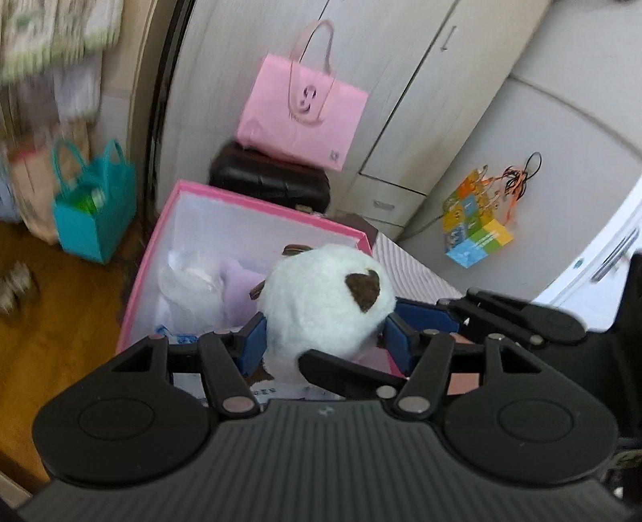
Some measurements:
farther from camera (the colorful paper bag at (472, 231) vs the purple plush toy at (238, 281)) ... the colorful paper bag
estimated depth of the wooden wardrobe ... 0.81 m
